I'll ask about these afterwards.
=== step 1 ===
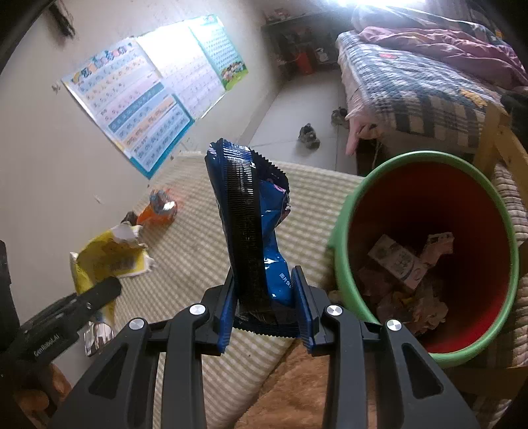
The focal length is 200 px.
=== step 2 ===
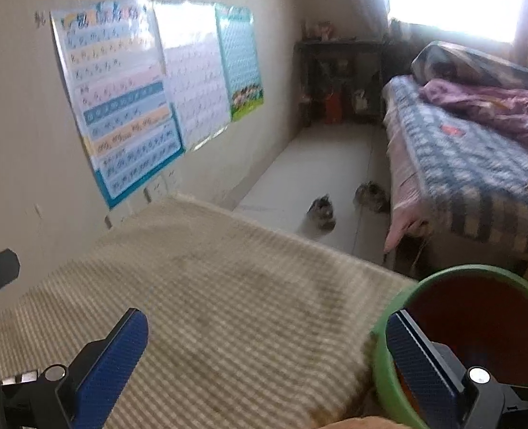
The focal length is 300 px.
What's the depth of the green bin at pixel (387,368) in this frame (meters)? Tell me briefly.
Somewhere near 0.233 m.
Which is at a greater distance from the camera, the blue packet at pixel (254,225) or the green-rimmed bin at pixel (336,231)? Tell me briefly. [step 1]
The green-rimmed bin is deeper.
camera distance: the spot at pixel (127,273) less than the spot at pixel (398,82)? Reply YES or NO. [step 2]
YES
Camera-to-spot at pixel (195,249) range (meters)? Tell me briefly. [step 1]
The camera is 0.308 m from the spot at pixel (195,249).
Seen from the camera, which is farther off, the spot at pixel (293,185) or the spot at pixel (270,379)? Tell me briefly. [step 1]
The spot at pixel (293,185) is further away.
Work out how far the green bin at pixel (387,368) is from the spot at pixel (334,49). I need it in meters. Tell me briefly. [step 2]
About 2.579 m apart.
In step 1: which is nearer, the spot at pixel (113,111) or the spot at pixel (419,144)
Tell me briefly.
The spot at pixel (419,144), I think.
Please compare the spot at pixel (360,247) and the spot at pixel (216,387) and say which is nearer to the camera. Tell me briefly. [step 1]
It looks like the spot at pixel (216,387) is nearer.
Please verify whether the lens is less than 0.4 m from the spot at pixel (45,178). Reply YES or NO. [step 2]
NO
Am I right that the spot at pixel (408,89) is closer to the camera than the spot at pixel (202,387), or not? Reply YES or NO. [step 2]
NO
